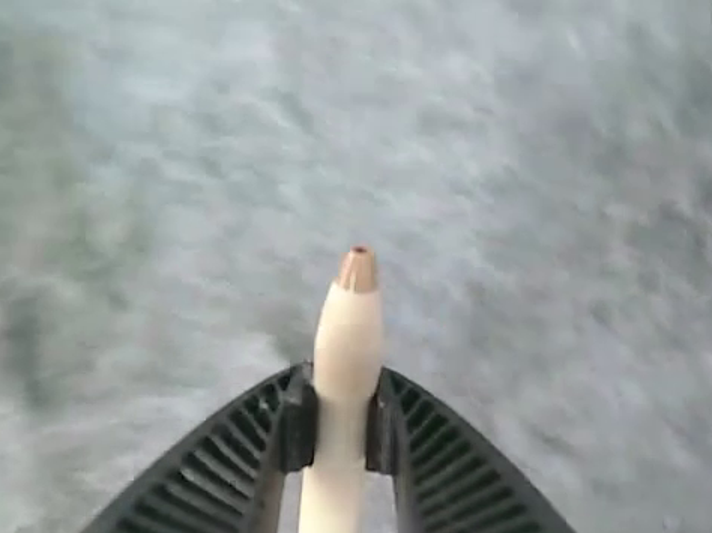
- sensor-to-cream pen @ (343, 329) distance (m): 0.118
- the spot at (211, 269) → the cream pen @ (343, 329) length (m): 0.143
- the spot at (386, 349) depth from viewpoint (m): 0.234
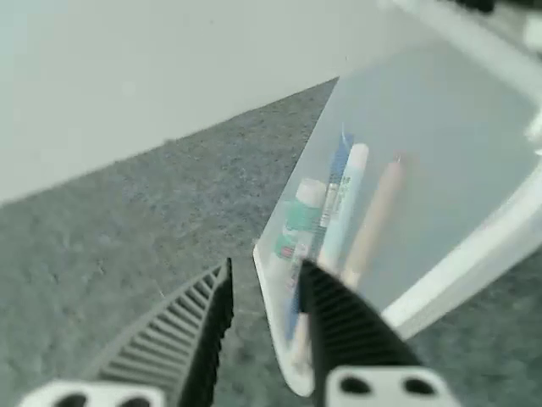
- sensor-to-spot at (283, 134) distance (m): 0.489
- the spot at (340, 49) → the spot at (38, 259) length (m): 0.514
- the spot at (340, 49) depth from viewpoint (m): 0.616
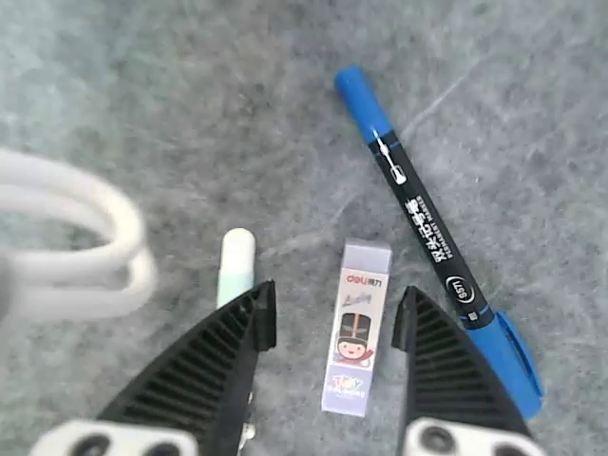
- sensor-to-small eraser @ (356, 328) distance (m): 0.145
- the blue marker @ (432, 238) → the small eraser @ (356, 328) length (m): 0.040
- the spot at (101, 103) depth from viewpoint (m): 0.151
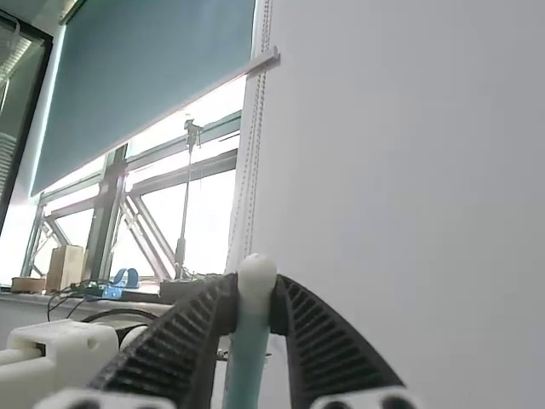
- sensor-to-white wall @ (409, 169) distance (m): 0.554
- the pale green stick @ (246, 358) → the teal roller blind @ (144, 77) length (m): 1.294
- the pale green stick @ (246, 358) depth from viewpoint (m): 0.126
